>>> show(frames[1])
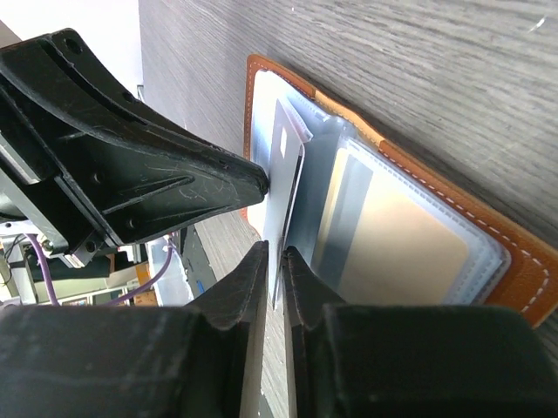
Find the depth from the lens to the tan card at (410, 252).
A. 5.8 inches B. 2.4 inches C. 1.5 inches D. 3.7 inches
D

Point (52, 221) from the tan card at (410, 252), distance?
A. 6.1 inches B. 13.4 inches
A

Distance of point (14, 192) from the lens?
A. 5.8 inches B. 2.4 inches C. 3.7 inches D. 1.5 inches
A

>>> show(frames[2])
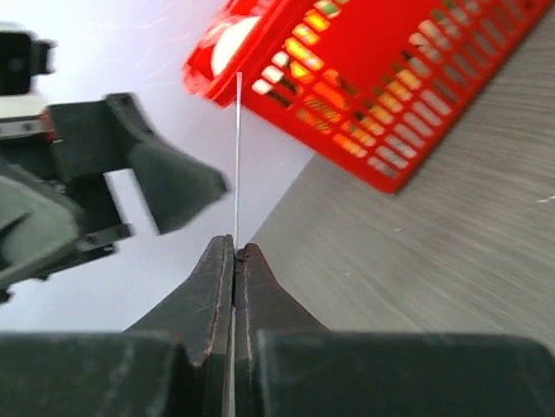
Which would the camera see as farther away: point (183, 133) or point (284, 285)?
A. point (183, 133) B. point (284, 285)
A

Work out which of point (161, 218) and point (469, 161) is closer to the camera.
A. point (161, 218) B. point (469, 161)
A

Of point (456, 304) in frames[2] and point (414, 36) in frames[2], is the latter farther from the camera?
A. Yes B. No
A

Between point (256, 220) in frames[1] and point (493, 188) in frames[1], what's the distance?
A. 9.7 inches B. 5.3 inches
B

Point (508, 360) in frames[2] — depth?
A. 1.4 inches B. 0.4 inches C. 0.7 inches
A

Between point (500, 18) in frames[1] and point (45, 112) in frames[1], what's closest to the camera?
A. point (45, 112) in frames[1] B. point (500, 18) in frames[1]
B

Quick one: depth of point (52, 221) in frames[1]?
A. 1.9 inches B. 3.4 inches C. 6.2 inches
C

